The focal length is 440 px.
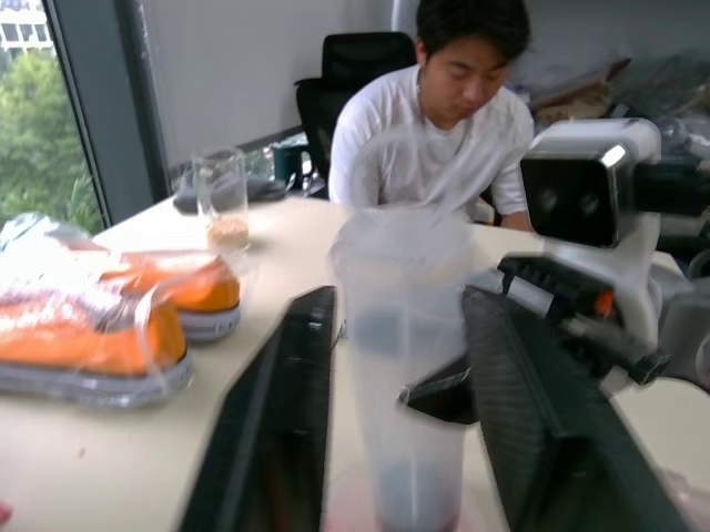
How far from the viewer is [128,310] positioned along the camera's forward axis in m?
0.34

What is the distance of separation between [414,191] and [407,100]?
196 millimetres

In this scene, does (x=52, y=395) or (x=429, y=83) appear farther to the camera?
(x=429, y=83)

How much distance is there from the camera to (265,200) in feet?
2.43

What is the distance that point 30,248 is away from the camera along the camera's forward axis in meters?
0.41

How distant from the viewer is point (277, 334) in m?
0.08

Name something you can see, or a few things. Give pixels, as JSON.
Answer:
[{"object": "syringe", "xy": [401, 365]}]

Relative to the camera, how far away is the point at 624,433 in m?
0.07

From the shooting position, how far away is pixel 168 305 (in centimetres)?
34.6

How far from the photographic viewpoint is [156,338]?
338 millimetres

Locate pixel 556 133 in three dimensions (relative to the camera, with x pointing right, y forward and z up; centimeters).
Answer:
(8.4, 18.1, 5.7)

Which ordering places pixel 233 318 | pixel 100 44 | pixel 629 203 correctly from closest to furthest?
pixel 629 203 → pixel 233 318 → pixel 100 44

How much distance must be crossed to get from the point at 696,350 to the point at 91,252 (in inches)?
18.57

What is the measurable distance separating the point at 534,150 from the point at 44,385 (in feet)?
1.25

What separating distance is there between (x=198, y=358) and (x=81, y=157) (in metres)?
0.86

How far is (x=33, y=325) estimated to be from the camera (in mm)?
346

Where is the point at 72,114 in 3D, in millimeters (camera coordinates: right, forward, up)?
(-632, 969, 350)

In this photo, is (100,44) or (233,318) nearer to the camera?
(233,318)
